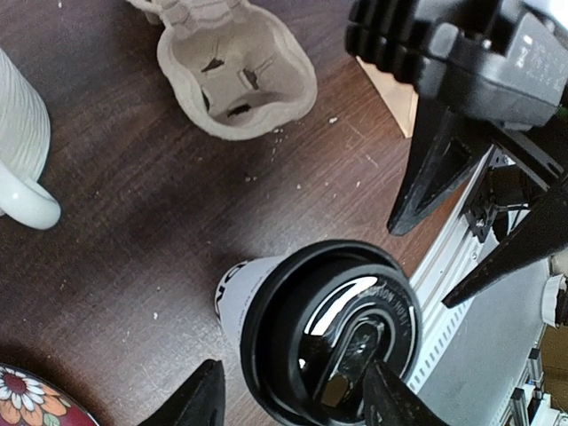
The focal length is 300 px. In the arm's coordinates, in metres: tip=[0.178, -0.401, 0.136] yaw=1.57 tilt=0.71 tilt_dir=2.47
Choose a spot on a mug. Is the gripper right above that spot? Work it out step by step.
Mug: pixel (34, 200)
Where the gripper would land: (293, 375)
Gap right in the picture ≈ -0.107 m
Gap up in the picture ≈ 0.064 m
Picture right, in the arm's axes = (cos(yaw), sin(yaw)) = (cos(1.57), sin(1.57)) = (0.001, 1.000)
Picture up, in the arm's axes = (-sin(yaw), cos(yaw)) = (-1.000, 0.001)
Move = gap right * picture right + gap up * picture up = -0.107 * (0.001, 1.000) + 0.064 * (-1.000, 0.001) = (-0.064, -0.107) m
Target = tip + move = (0.178, -0.401) + (-0.064, -0.107) = (0.114, -0.508) m
Distance to move = sqrt((-0.064)^2 + (-0.107)^2) = 0.125 m
Lined up (within 0.02 m)? 0.125 >= 0.02, so no
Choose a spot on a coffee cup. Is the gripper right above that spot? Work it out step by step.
Coffee cup: pixel (308, 317)
Where the gripper would land: (293, 375)
Gap right in the picture ≈ 0.006 m
Gap up in the picture ≈ 0.021 m
Picture right, in the arm's axes = (cos(yaw), sin(yaw)) = (cos(1.57), sin(1.57)) = (0.001, 1.000)
Picture up, in the arm's axes = (-sin(yaw), cos(yaw)) = (-1.000, 0.001)
Move = gap right * picture right + gap up * picture up = 0.006 * (0.001, 1.000) + 0.021 * (-1.000, 0.001) = (-0.021, 0.006) m
Target = tip + move = (0.178, -0.401) + (-0.021, 0.006) = (0.157, -0.395) m
Distance to move = sqrt((-0.021)^2 + 0.006^2) = 0.022 m
Lined up (within 0.02 m)? 0.022 >= 0.02, so no
